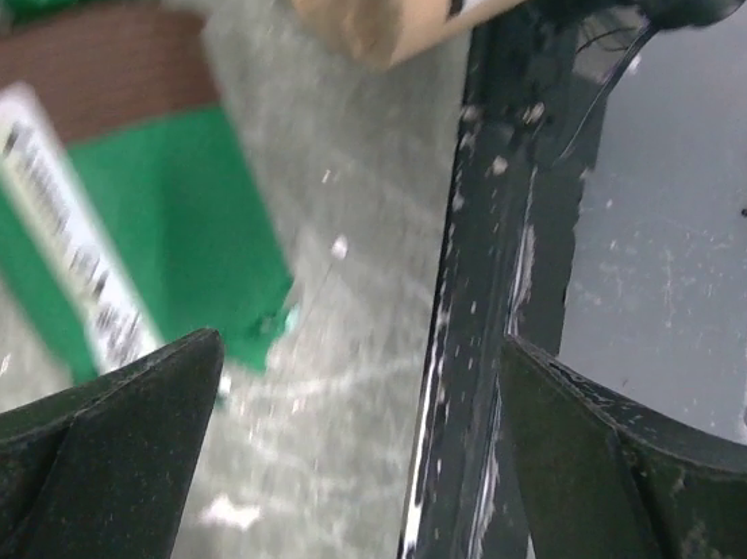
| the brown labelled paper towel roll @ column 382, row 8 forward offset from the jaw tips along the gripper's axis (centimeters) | 17 |
